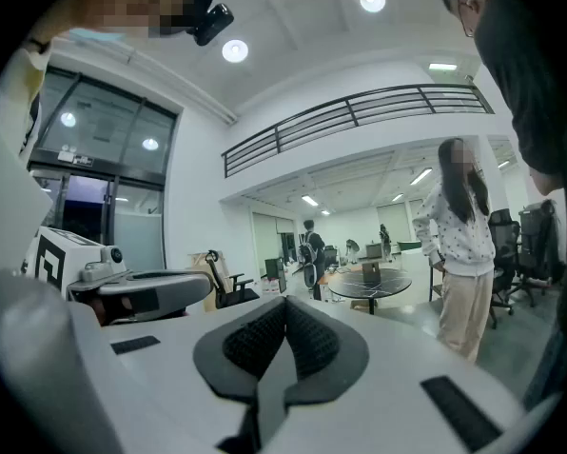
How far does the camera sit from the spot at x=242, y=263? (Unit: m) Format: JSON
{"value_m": 3.81}
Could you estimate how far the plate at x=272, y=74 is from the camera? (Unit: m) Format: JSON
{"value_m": null}
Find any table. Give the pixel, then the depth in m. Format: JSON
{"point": [370, 284], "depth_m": 1.20}
